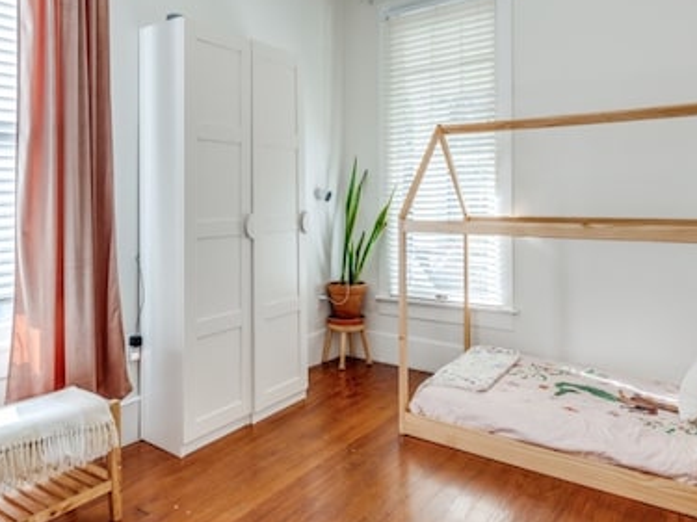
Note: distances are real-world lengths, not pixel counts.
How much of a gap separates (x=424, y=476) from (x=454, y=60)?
2.71m

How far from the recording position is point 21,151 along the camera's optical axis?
7.12 feet

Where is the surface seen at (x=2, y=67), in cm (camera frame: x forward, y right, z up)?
(221, -151, 84)

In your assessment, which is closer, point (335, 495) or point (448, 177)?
point (335, 495)

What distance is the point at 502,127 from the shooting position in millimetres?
2919

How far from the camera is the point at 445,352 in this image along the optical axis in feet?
13.2

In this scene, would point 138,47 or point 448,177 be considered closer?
point 138,47

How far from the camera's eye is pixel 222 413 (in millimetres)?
2943

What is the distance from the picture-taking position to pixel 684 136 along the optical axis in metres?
3.12

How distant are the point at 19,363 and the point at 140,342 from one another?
2.17 feet

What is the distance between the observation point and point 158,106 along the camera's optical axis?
2675 mm

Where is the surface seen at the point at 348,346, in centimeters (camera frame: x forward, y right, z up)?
(439, -2, -66)

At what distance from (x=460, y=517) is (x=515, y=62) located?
2.73m

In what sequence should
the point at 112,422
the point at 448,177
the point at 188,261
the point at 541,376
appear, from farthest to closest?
the point at 448,177 → the point at 541,376 → the point at 188,261 → the point at 112,422

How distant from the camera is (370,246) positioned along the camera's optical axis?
412 centimetres

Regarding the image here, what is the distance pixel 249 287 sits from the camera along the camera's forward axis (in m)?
3.06

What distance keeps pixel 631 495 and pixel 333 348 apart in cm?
235

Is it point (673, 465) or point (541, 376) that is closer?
point (673, 465)

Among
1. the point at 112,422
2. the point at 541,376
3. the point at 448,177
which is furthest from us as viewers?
the point at 448,177

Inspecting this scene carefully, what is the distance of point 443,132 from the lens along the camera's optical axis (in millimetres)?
3052

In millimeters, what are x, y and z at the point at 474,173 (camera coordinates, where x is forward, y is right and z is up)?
(3814, 869, 621)

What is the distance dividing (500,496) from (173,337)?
166cm

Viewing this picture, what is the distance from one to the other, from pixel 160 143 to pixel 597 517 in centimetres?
254
